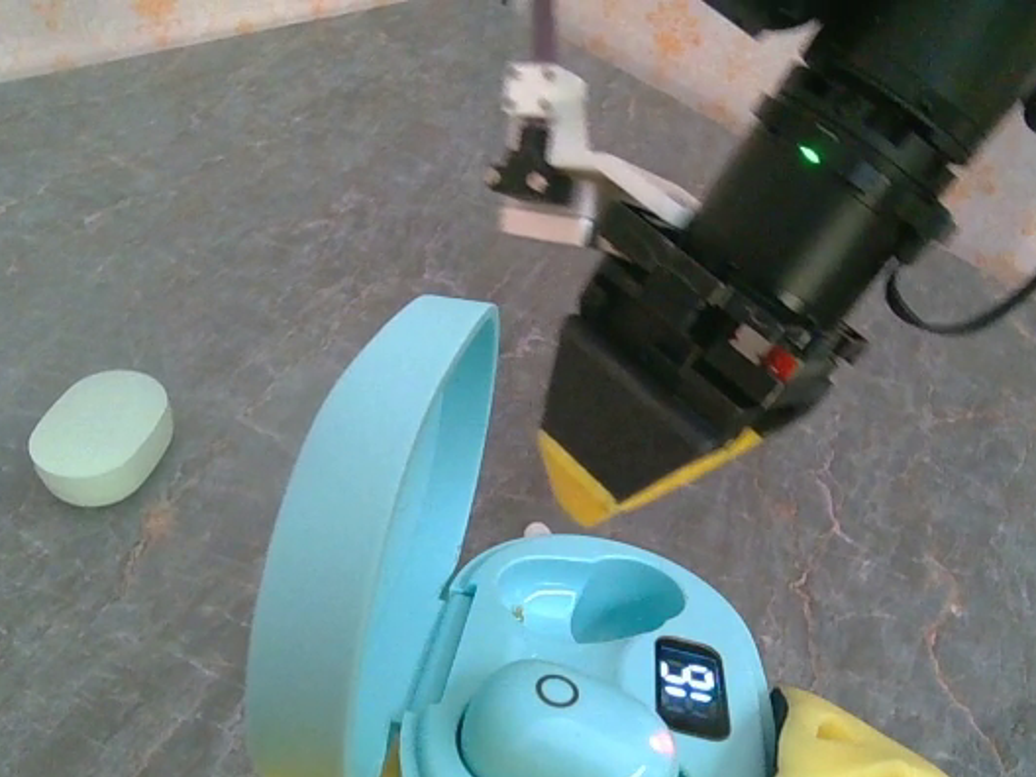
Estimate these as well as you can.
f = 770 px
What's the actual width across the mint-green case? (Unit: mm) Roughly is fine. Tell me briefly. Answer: Something like 59 millimeters.
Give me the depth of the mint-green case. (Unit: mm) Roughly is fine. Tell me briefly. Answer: Close to 300 millimeters.
